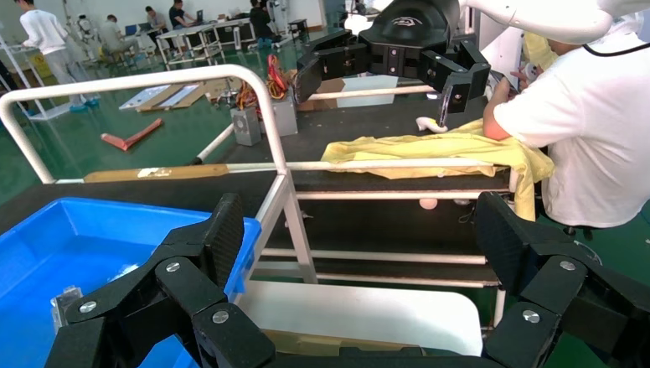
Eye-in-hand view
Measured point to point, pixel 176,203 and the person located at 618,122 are 1.130m apart.
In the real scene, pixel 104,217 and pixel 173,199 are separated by 0.175m, point to point.
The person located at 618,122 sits 0.947m from the camera.
